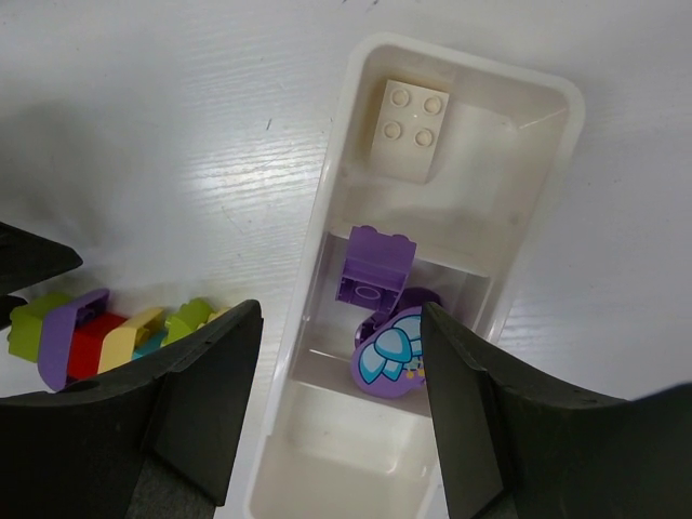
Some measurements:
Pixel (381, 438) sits 28.6 cm from the camera.
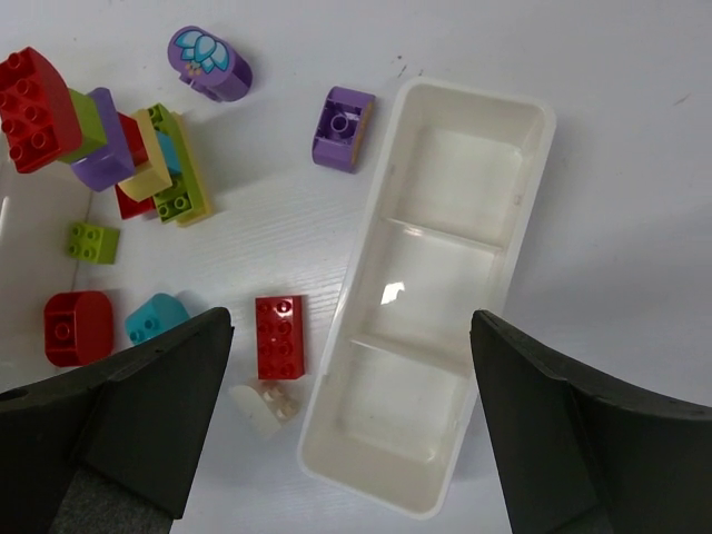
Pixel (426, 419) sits 32.3 cm from the camera.
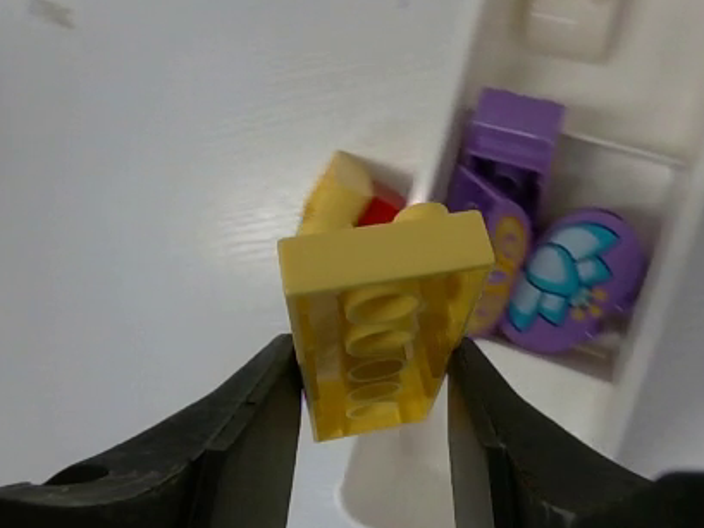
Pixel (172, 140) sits 36.1 cm from the camera.
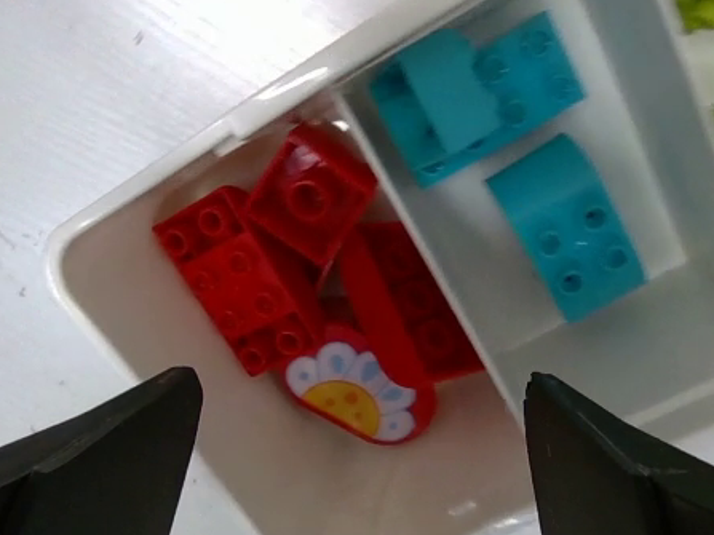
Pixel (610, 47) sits 21.7 cm from the camera.
